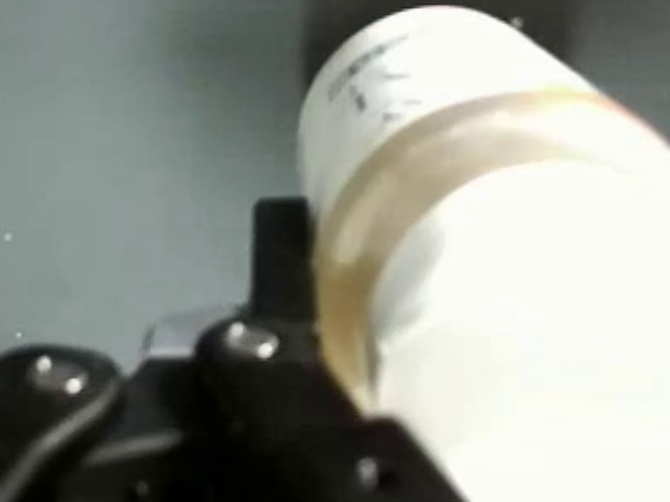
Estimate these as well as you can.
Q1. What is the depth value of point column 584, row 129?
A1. 147 millimeters

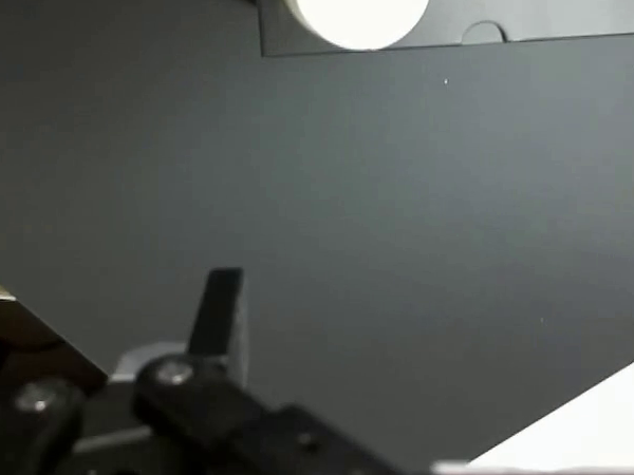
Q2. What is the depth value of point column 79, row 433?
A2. 108 millimeters

